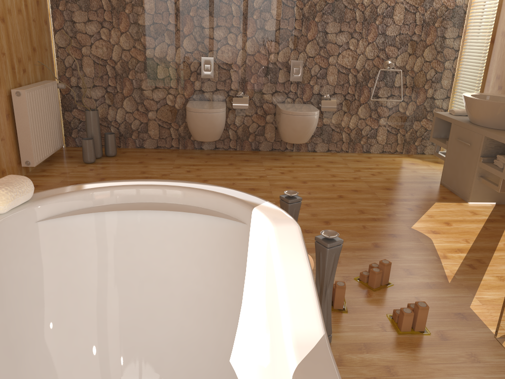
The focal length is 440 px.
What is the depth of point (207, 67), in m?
4.268
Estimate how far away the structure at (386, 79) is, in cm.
437.5
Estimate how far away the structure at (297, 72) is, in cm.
434.0
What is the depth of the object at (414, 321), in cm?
188.0
